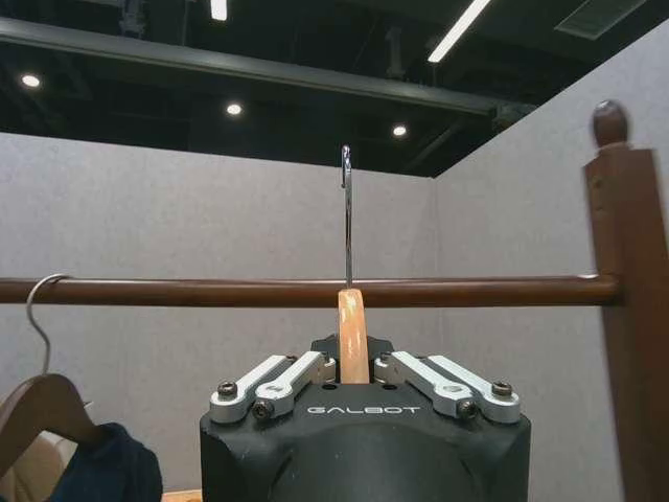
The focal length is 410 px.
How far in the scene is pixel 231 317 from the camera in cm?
191.8

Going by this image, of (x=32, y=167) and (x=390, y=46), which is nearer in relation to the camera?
(x=32, y=167)

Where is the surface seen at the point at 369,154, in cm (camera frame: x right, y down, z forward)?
(58.2, -144.3, 593.7)

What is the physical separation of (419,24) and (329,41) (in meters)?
0.908

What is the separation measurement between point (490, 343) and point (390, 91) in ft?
9.531

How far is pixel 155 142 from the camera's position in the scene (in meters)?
5.215

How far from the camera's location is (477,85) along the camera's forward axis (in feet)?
14.904

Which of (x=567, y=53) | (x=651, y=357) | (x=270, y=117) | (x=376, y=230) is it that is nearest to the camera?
(x=651, y=357)

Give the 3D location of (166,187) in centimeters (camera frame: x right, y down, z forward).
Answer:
(-77.8, -31.6, 195.0)

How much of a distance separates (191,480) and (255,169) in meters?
1.461

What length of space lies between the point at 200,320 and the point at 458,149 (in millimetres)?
4080

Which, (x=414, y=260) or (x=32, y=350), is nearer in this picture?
(x=32, y=350)

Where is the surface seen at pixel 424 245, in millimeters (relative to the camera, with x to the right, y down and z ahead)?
(522, -46, 2237)

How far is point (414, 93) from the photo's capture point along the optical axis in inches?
155.90

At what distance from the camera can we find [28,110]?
4617mm

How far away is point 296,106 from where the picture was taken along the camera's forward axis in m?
5.701

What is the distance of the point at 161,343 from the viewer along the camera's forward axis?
183.0cm

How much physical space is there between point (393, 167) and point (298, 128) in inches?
57.04

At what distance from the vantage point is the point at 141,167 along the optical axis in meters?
1.938

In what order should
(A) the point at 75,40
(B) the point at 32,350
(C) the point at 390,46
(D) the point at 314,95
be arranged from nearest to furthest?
(B) the point at 32,350 → (A) the point at 75,40 → (C) the point at 390,46 → (D) the point at 314,95

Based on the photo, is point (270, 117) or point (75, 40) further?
point (270, 117)

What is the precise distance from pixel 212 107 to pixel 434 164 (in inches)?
119.39

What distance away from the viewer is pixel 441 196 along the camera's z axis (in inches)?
88.20
